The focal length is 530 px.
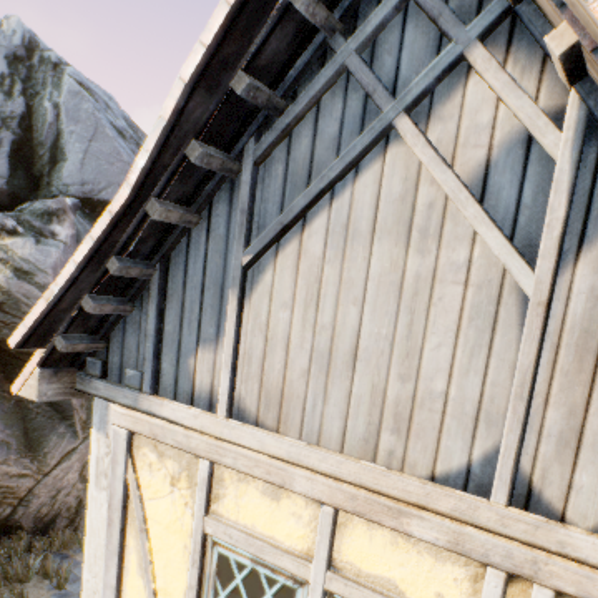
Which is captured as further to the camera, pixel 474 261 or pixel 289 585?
pixel 289 585

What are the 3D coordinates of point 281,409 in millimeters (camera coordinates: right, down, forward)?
(-87, 601, 2810)

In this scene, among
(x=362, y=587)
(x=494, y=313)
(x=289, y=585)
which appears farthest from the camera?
(x=289, y=585)

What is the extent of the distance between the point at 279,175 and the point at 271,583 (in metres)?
2.19

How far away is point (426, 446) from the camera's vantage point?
231 centimetres

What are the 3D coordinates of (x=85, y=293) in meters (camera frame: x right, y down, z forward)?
(-1.24, 0.00, 3.33)

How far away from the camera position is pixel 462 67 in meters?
2.37

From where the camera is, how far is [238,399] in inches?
118

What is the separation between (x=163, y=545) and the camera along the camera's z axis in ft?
10.7

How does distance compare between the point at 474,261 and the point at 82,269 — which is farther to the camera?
the point at 82,269

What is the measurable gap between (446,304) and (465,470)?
74 cm

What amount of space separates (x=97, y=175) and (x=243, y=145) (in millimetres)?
6125

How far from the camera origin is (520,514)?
1982 mm

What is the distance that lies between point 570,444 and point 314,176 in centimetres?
173

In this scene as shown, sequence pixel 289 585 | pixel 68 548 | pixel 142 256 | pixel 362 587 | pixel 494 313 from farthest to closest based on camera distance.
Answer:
pixel 68 548, pixel 142 256, pixel 289 585, pixel 362 587, pixel 494 313

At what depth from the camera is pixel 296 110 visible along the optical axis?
2.83 meters

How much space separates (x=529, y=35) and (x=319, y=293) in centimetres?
138

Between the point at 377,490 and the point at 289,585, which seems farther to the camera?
the point at 289,585

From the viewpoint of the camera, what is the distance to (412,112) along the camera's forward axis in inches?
98.0

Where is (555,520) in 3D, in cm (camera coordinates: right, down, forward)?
(104, 90, 194)

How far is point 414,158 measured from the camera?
2.46 m

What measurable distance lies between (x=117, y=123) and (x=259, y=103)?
7.26 meters

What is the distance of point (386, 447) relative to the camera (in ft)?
7.95
